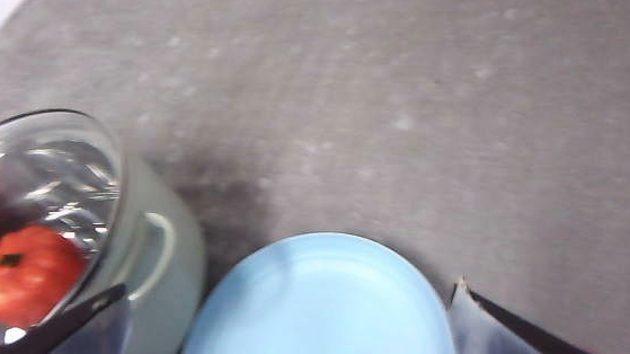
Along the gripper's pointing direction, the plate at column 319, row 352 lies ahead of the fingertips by 0.197m.
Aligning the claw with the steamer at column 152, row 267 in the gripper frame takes 0.093m to the left and 0.096m down.
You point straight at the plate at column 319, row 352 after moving 0.022m to the right and 0.171m down.
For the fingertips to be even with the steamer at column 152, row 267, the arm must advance 0.190m.
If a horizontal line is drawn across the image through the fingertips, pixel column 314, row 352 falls below it.
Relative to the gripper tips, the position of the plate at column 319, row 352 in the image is lower.
